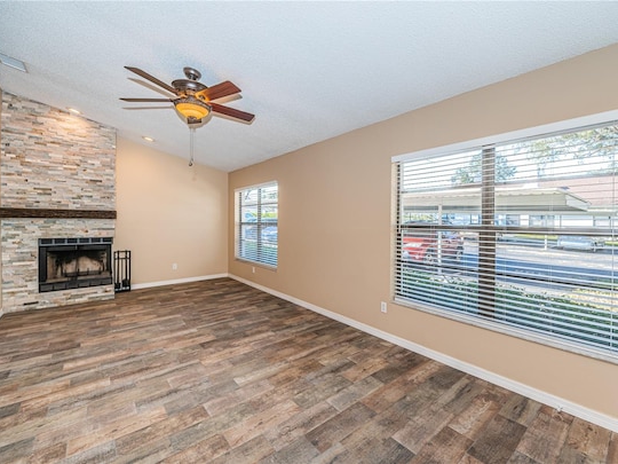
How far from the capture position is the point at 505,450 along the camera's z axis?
167cm

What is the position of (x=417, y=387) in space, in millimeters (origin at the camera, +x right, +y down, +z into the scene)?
(943, 1342, 2338)

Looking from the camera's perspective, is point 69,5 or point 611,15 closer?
point 611,15

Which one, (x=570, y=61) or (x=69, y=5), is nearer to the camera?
(x=570, y=61)

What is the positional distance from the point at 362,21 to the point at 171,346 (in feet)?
11.8

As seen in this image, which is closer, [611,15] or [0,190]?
[611,15]

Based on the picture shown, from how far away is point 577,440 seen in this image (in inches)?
67.8

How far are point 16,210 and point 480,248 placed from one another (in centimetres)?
625

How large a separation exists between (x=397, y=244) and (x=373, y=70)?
1834 mm

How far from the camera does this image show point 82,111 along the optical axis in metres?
4.71

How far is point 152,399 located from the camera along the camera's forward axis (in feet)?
7.50

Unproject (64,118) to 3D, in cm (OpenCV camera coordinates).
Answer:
(-402, -188, 486)

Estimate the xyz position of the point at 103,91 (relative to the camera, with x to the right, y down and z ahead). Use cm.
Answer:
(-264, -183, 377)

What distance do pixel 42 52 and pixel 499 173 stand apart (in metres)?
4.71

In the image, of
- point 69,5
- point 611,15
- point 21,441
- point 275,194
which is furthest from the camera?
point 275,194

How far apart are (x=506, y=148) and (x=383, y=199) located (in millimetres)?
1311

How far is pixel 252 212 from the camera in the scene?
245 inches

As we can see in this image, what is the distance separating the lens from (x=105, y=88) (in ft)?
12.1

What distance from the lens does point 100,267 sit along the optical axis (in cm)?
535

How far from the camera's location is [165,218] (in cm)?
619

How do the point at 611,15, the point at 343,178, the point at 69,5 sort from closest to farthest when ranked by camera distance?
the point at 611,15 → the point at 69,5 → the point at 343,178

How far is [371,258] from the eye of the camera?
346cm

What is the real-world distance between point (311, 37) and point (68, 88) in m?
3.73
